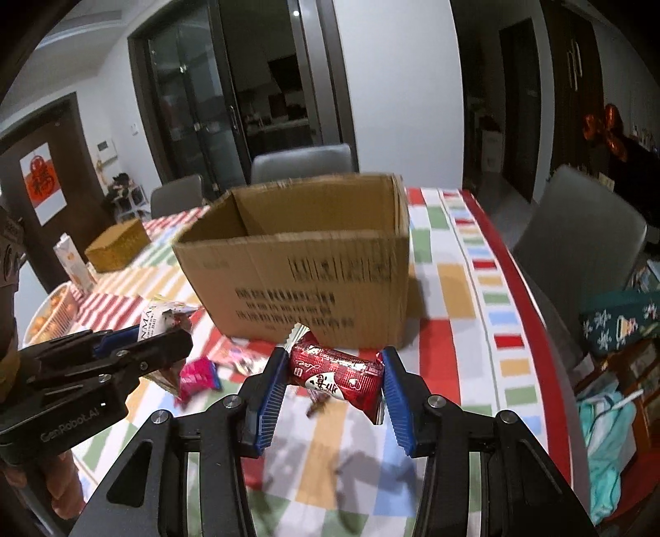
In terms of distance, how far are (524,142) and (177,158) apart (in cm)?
347.6

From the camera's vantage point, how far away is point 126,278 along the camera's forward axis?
20.40 inches

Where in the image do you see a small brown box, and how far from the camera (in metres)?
(118,246), 0.535 metres

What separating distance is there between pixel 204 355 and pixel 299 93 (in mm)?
3732

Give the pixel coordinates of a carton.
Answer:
(72, 260)

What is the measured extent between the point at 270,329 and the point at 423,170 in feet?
4.347

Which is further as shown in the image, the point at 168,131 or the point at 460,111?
the point at 168,131

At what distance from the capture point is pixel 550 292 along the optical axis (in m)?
0.516

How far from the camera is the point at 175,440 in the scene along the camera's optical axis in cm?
6.0

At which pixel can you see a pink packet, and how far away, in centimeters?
(200, 374), 25.6 centimeters

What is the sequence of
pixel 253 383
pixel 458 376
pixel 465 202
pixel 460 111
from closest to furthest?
pixel 253 383, pixel 458 376, pixel 465 202, pixel 460 111

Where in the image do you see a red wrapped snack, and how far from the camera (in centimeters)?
[334,374], 10.9 centimeters

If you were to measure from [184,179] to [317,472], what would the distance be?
3.405ft

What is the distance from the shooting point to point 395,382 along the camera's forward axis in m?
0.091

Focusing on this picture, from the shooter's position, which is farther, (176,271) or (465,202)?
(465,202)

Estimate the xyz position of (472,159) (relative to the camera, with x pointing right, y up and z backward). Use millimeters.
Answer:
(1912, 1726, -2825)

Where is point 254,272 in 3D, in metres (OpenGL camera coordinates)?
(-0.071, 0.011, -0.221)

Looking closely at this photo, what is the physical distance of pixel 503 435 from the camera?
0.183 ft

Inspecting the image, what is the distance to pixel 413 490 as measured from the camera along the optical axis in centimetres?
15.8

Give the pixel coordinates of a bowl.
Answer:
[50,318]

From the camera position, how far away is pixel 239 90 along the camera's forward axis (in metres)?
2.761

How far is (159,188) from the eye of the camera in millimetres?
864
